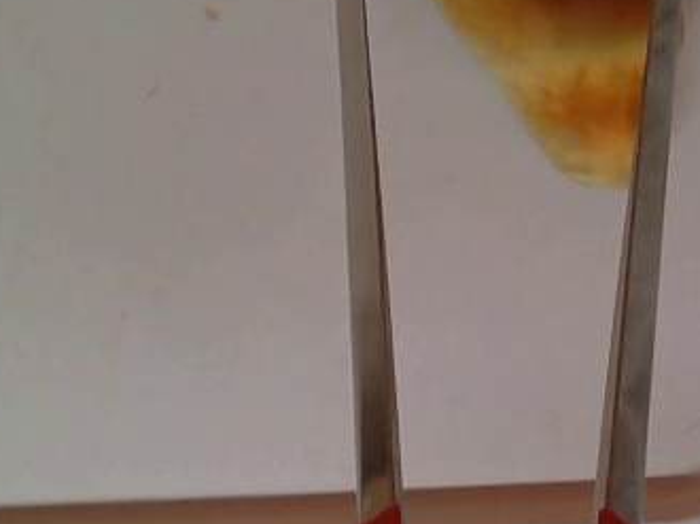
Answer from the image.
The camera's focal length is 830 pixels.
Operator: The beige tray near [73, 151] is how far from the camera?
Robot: ~23.0 cm.
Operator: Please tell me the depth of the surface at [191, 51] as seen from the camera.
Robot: ~22.1 cm.
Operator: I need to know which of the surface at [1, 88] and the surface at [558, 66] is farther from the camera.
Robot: The surface at [1, 88].
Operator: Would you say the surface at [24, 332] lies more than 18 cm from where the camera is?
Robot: Yes.
